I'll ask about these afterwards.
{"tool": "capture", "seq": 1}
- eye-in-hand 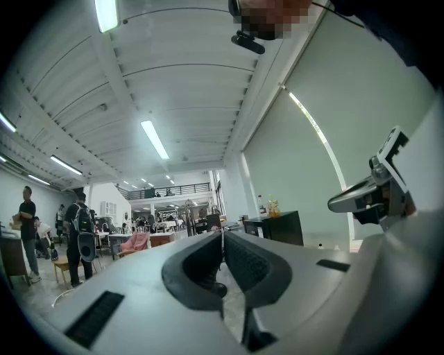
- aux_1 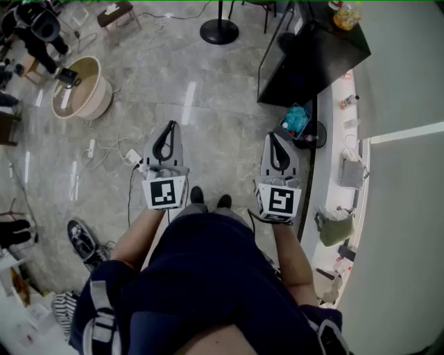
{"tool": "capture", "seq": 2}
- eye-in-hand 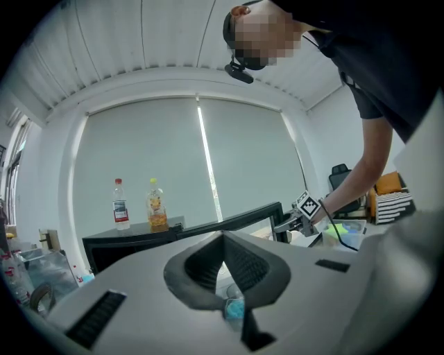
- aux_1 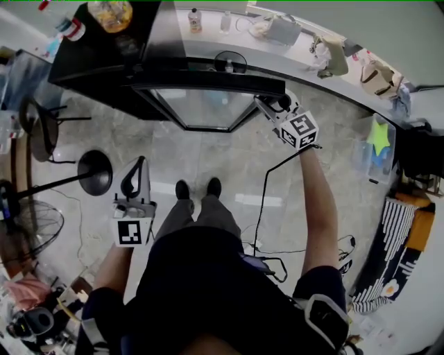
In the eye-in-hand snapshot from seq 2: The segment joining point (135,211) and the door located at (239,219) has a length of 1.05m.
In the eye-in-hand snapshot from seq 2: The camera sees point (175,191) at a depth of 0.99m.
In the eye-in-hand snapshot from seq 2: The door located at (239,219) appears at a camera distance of 0.32m.
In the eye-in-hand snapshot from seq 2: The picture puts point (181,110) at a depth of 1.19m.
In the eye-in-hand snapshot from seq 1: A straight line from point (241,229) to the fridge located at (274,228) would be 1.50m long.
